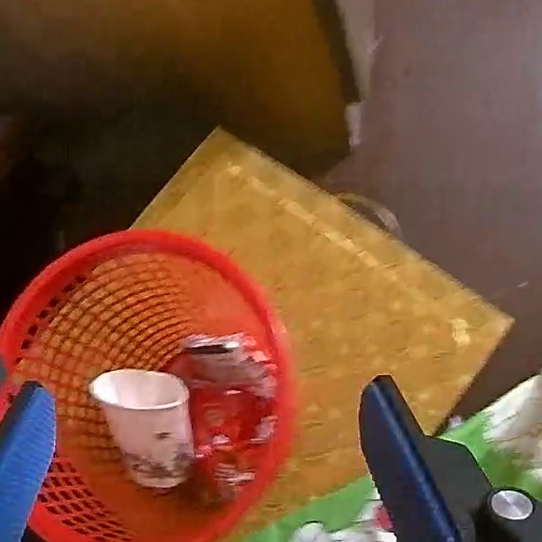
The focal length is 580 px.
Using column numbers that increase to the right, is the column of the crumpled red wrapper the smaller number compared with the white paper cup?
No
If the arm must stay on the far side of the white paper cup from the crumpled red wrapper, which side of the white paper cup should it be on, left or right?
Left
